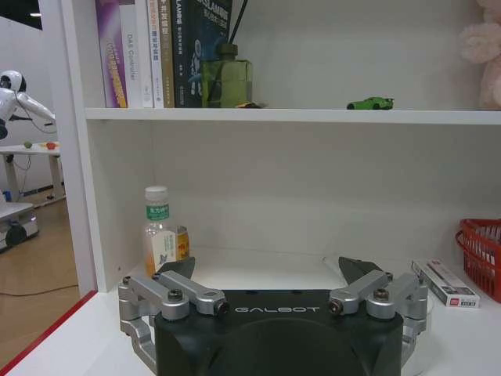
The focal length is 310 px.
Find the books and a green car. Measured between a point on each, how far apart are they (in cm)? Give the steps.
Books: pixel (164, 51), depth ≈ 51.6 cm
Green car: pixel (369, 104), depth ≈ 54.3 cm
Offset across the image ≈ 36.5 cm
Depth offset = 54.3 - 51.6 = 2.7 cm
Total distance = √(offset across the image² + depth offset²) = √(36.5² + 2.7²) = 36.6 cm
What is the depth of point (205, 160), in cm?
74.7
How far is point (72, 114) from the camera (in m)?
0.761
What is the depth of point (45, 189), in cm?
438.9
